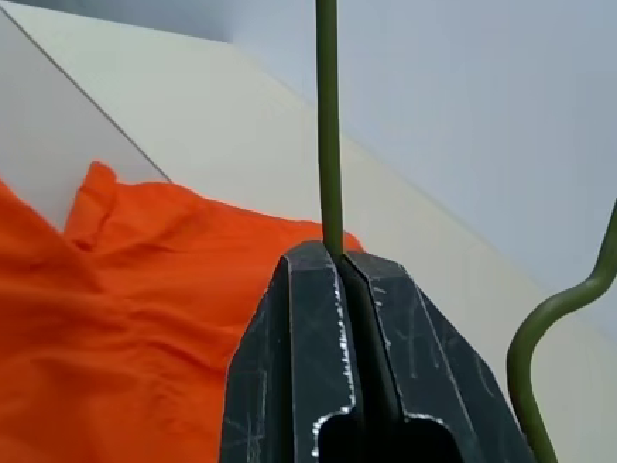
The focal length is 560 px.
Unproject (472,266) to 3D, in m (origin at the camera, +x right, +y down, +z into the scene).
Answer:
(0.178, 0.038, 0.611)

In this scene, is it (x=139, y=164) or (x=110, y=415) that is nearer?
(x=110, y=415)

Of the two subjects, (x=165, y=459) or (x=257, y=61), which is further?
(x=257, y=61)

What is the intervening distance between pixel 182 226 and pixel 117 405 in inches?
6.68

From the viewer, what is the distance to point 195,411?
270mm

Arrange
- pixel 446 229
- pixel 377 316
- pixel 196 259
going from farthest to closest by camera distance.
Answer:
1. pixel 446 229
2. pixel 196 259
3. pixel 377 316

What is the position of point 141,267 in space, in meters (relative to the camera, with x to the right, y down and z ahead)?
(-0.105, 0.023, 0.349)

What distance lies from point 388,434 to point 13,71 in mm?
555

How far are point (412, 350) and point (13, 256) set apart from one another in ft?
0.96

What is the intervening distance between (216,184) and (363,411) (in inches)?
17.41

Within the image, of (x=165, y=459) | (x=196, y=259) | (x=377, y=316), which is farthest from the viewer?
(x=196, y=259)

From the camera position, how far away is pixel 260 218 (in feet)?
1.51

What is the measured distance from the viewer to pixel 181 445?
253 mm

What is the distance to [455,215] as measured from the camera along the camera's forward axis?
0.71 m

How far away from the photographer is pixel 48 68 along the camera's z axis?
1.795ft

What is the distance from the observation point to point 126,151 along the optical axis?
18.75 inches

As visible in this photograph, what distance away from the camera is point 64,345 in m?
0.27

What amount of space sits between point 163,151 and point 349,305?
17.68 inches

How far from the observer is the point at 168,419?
0.26m

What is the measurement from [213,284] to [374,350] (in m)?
0.30

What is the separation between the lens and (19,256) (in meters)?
0.30

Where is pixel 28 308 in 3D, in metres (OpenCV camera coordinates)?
(-0.143, 0.039, 0.280)

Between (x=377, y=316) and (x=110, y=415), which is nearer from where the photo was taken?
(x=377, y=316)
